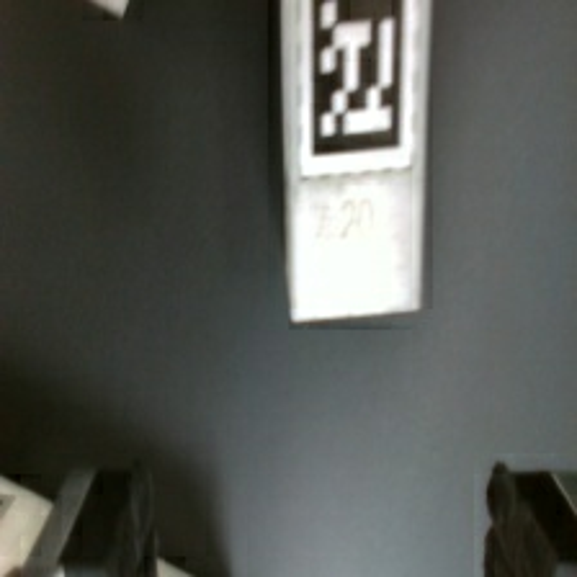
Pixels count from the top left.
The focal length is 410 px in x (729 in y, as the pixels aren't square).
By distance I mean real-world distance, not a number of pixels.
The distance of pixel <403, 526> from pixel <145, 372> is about 8.8 cm.
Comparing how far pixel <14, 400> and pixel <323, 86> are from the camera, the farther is pixel <14, 400>.
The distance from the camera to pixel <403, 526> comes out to 13.7 cm.
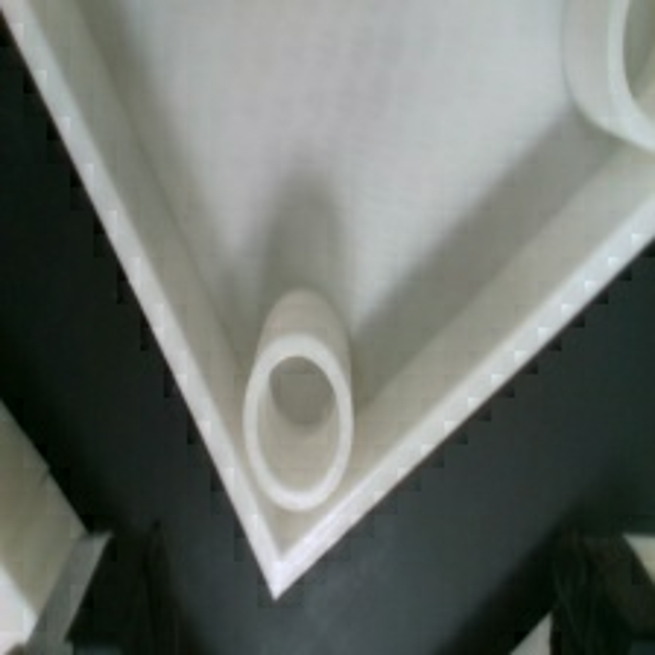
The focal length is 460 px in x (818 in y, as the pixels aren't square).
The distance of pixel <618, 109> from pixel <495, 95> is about 3.4 cm.
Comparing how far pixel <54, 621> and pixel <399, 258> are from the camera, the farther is pixel <399, 258>.
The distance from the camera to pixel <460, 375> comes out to 13.4 cm.
